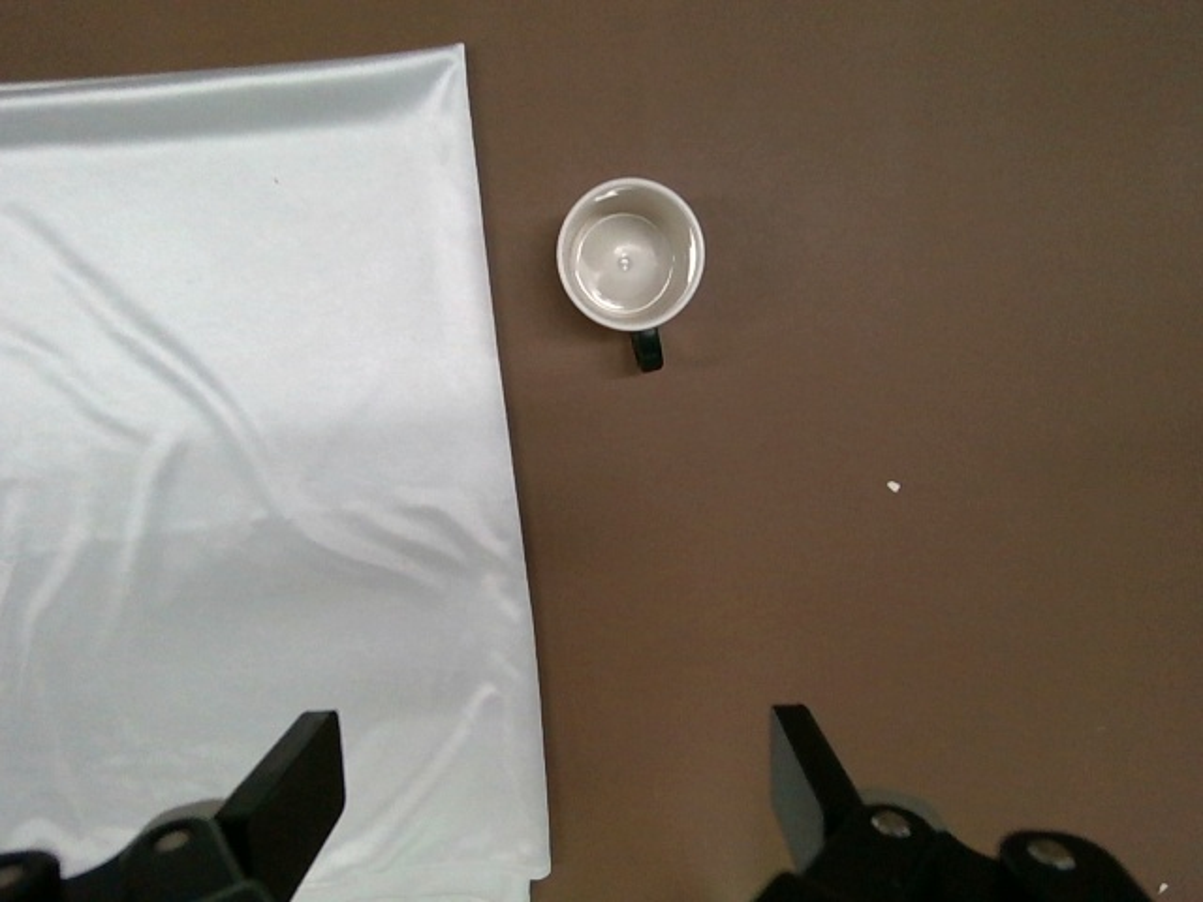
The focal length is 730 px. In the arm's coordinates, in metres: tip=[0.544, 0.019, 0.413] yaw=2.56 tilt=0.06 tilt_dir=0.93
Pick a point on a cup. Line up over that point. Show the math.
Cup: pixel (632, 248)
Going straight down, the gripper lands at: (588, 435)
Offset right in the picture ≈ 0.034 m
Offset up in the picture ≈ 0.142 m
Picture right, in the arm's axes = (cos(yaw), sin(yaw)) = (cos(2.56), sin(2.56)) = (-0.836, 0.549)
Picture up, in the arm's axes = (-sin(yaw), cos(yaw)) = (-0.549, -0.836)
Move = offset right * picture right + offset up * picture up = 0.034 * (-0.836, 0.549) + 0.142 * (-0.549, -0.836) = (-0.106, -0.100) m
New position = tip + move = (0.544, 0.019) + (-0.106, -0.100) = (0.438, -0.081) m
Length of the move = sqrt((-0.106)^2 + (-0.100)^2) = 0.146 m
Lined up before the move (within 0.02 m)? 0.146 >= 0.02, so no
